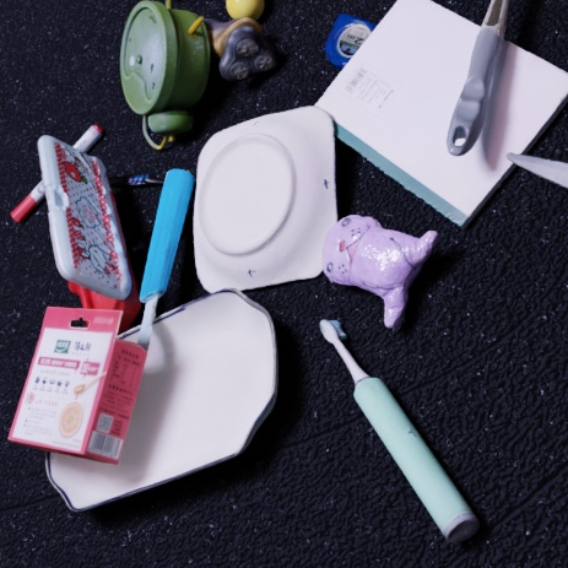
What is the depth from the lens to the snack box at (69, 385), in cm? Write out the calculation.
Edges: (99, 309), (63, 453)
Actual size across the line of sight: about 13.3 cm
Apparent size = sqrt((99 - 63)^2 + (453 - 309)^2) = 148 px
Focal length: about 1130 px
Depth = focal length * actual size / apparent size = 1130 * 13.3 / 148 = 101.5 cm
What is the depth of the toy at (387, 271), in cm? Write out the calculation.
Edges: (434, 230), (390, 328)
Actual size across the line of sight: about 8.8 cm
Apparent size = sqrt((434 - 390)^2 + (328 - 230)^2) = 107 px
Depth = focal length * actual size / apparent size = 1130 * 8.8 / 107 = 92.9 cm
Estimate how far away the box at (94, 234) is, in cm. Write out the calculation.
Edges: (82, 152), (121, 330)
Actual size across the line of sight: about 18.0 cm
Apparent size = sqrt((121 - 82)^2 + (330 - 152)^2) = 182 px
Depth = focal length * actual size / apparent size = 1130 * 18.0 / 182 = 111.8 cm
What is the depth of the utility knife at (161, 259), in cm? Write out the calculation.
Edges: (182, 169), (138, 343)
Actual size across the line of sight: about 16.9 cm
Apparent size = sqrt((182 - 138)^2 + (343 - 169)^2) = 179 px
Depth = focal length * actual size / apparent size = 1130 * 16.9 / 179 = 106.7 cm
